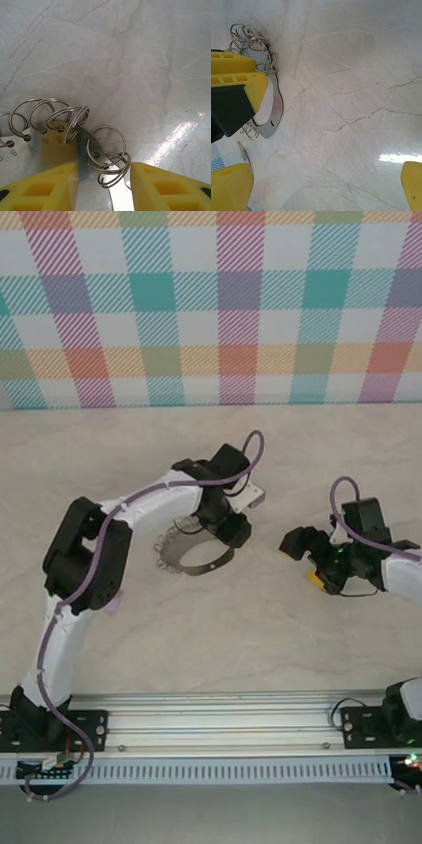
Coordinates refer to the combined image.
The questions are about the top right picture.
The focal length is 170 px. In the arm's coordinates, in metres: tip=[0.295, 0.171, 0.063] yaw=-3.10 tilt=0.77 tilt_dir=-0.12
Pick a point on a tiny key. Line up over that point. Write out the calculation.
Tiny key: at (242, 151)
Going straight down, the gripper lands at: (375, 134)
Error right in the image ~ -0.314 m
Error up in the image ~ -0.161 m
Image right, in the arm's axes = (cos(yaw), sin(yaw)) = (cos(-3.10), sin(-3.10)) = (-0.999, -0.042)
Image up, in the arm's axes = (-sin(yaw), cos(yaw)) = (0.042, -0.999)
Move = error right * image right + error up * image up = -0.314 * (-0.999, -0.042) + (-0.161) * (0.042, -0.999) = (0.307, 0.174) m
New position = tip + move = (0.295, 0.171) + (0.307, 0.174) = (0.602, 0.345) m
Distance to move = sqrt(0.307**2 + 0.174**2) = 0.353 m
Lined up to begin with (within 0.02 m)? 0.353 >= 0.02, so no
